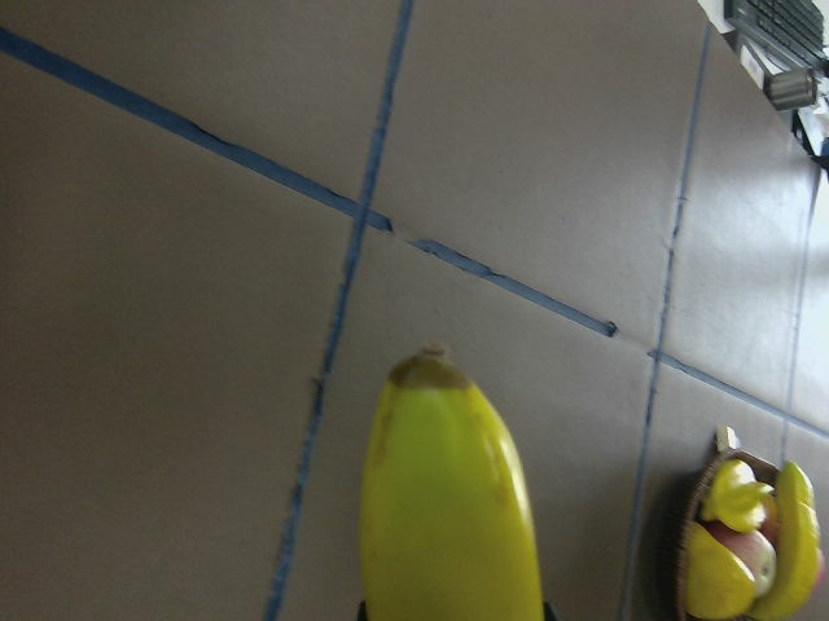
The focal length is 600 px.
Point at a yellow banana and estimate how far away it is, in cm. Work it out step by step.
Pixel: (447, 537)
Edge pixels: (363, 485), (523, 485)
Size in the image = 523 - 363 = 160 px
True size ≈ 3.7 cm
Depth = focal length · true size / size in the image = 600 · 3.7 / 160 = 13.9 cm
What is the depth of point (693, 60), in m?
0.669
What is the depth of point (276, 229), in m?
0.346
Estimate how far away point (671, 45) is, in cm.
63.6
